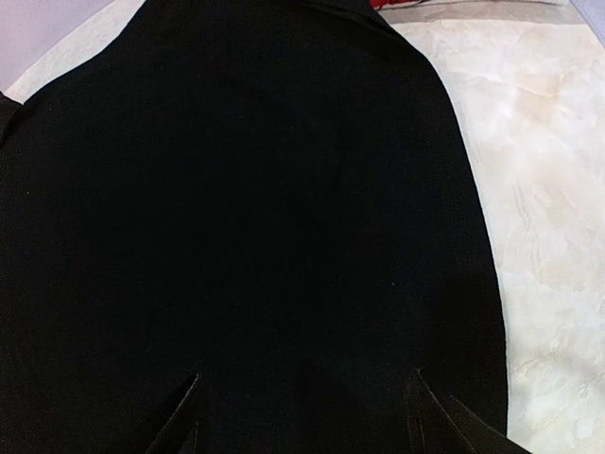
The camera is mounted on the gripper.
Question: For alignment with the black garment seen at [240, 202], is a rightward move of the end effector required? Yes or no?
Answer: No

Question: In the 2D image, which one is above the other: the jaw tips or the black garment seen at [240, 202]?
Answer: The black garment seen at [240, 202]

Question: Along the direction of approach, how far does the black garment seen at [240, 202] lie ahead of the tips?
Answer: 11.0 cm

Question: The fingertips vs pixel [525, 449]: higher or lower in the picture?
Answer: Higher

